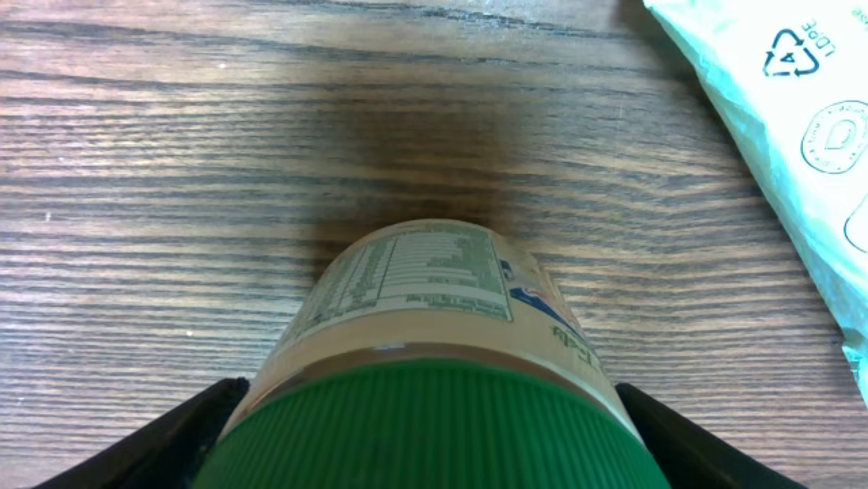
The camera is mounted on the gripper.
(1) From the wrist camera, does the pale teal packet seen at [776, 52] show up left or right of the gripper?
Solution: The answer is right.
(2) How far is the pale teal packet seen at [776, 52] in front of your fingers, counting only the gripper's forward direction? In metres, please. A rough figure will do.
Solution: 0.01 metres ahead.
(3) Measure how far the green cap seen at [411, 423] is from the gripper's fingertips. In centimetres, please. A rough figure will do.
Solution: Roughly 5 centimetres.
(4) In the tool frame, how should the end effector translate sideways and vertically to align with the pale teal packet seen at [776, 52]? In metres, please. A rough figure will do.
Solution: Move the gripper 0.06 metres right and 0.07 metres up.
